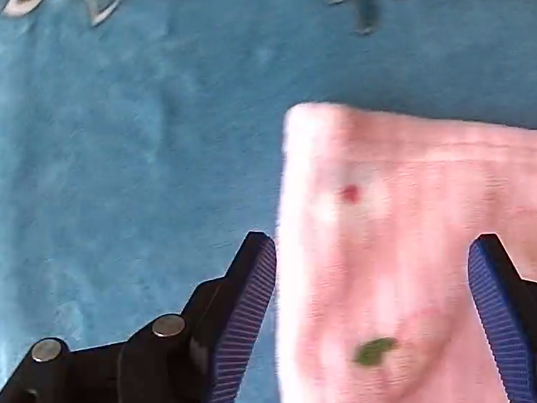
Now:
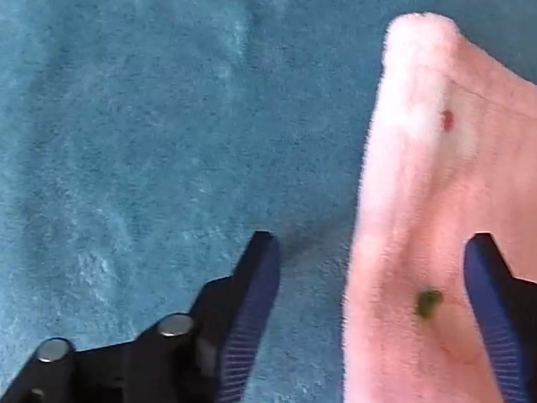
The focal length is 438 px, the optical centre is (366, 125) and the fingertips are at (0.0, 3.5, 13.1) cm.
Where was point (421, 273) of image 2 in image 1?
[347, 328]
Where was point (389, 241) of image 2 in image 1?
[310, 307]
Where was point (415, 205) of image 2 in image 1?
[331, 274]
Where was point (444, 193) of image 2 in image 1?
[363, 254]
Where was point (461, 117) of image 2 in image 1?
[368, 187]
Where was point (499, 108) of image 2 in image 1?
[412, 164]
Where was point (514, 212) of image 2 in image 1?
[452, 249]
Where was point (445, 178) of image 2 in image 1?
[361, 242]
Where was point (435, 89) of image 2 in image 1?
[334, 175]
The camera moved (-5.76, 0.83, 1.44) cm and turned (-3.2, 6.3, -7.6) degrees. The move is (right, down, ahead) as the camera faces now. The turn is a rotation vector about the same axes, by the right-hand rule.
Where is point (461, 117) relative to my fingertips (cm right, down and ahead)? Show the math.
Same point in image 1: (368, 187)
Lens distortion: small
Without the rotation = (368, 187) rotated by (3.2, -6.3, 7.6) degrees = (313, 159)
Disparity in x = 313 − 461 = -148 px
Pixels from centre = 313 − 366 = -53 px
Depth = (focal length × move right − pixels from centre × move ahead) ÷ disparity = (438 × (-5.76) − (-53) × 1.44) ÷ (-148) = (-2522.88 − (-76.32)) ÷ (-148) = -2446.56 ÷ (-148) = 16.5 cm
Right of the camera = (x − centre x) × depth ÷ focal length = (461 − 366) × 16.5 ÷ 438 = 3.6 cm
Down from the camera = (y − centre y) × depth ÷ focal length = (117 − 125) × 16.5 ÷ 438 = -0.3 cm
Offset = (right, down, depth) − fingertips = (3.6, -0.3, 16.5) − (0.0, 3.5, 13.1) = (3.6, -3.8, 3.4) cm
Would the fingertips close on that exact spot? no
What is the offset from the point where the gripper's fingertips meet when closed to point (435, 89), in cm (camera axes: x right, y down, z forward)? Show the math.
Same point in image 1: (334, 175)
Lens distortion: small
Without the rotation = (334, 175) rotated by (3.2, -6.3, 7.6) degrees = (281, 143)
Disparity in x = 281 − 435 = -154 px
Pixels from centre = 281 − 366 = -85 px
Depth = (focal length × move right − pixels from centre × move ahead) ÷ disparity = (438 × (-5.76) − (-85) × 1.44) ÷ (-154) = (-2522.88 − (-122.4)) ÷ (-154) = -2400.48 ÷ (-154) = 15.6 cm
Right of the camera = (x − centre x) × depth ÷ focal length = (435 − 366) × 15.6 ÷ 438 = 2.5 cm
Down from the camera = (y − centre y) × depth ÷ focal length = (89 − 125) × 15.6 ÷ 438 = -1.3 cm
Offset = (right, down, depth) − fingertips = (2.5, -1.3, 15.6) − (0.0, 3.5, 13.1) = (2.5, -4.8, 2.5) cm
Would the fingertips close on that exact spot? no
